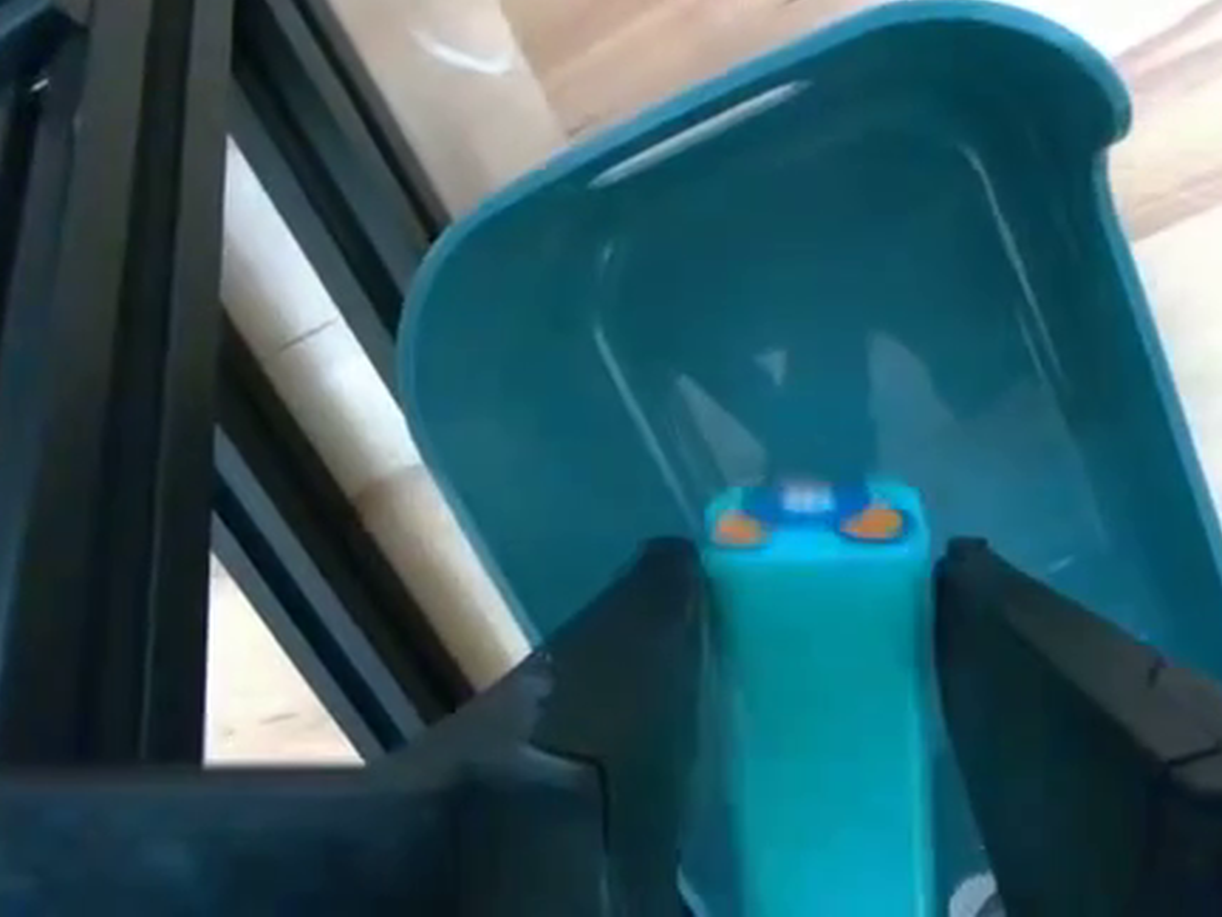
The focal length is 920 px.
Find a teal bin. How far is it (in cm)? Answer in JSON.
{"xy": [799, 284], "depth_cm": 17.6}
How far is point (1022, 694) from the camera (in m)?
0.079
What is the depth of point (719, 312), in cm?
18.0
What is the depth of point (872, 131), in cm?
16.5
